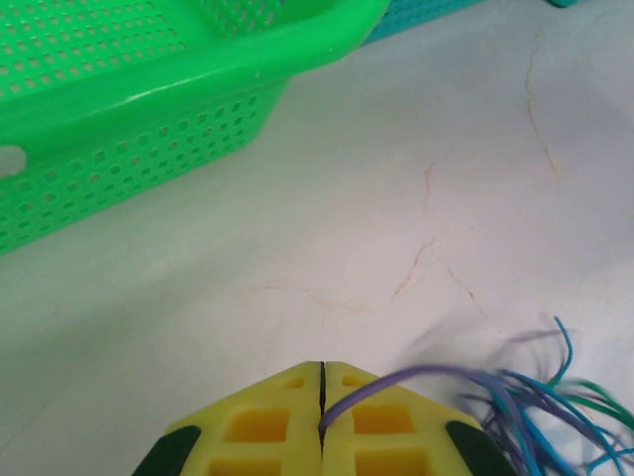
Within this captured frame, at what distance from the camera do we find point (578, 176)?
270 mm

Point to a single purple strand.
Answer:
(396, 381)

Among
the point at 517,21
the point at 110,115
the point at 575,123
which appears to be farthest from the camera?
the point at 517,21

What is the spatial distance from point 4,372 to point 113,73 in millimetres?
119

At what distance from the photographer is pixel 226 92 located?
0.105 metres

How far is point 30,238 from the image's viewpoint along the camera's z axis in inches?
5.81

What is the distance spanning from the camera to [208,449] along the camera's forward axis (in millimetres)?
58

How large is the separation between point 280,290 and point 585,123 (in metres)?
0.279

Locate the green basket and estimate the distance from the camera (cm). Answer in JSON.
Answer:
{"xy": [138, 148], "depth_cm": 12.9}

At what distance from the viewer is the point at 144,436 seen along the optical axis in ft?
0.463

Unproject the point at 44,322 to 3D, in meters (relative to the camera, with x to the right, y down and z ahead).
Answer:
(-0.105, 0.033, 0.147)

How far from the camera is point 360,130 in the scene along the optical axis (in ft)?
0.763

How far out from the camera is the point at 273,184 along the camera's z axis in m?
0.200

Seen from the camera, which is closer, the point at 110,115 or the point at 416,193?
the point at 110,115

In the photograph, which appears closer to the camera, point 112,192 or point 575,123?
point 112,192

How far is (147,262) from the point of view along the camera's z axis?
167 millimetres

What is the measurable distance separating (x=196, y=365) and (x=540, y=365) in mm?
169

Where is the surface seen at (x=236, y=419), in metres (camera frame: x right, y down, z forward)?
(-0.014, 0.032, 0.067)

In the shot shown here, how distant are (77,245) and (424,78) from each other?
234 millimetres
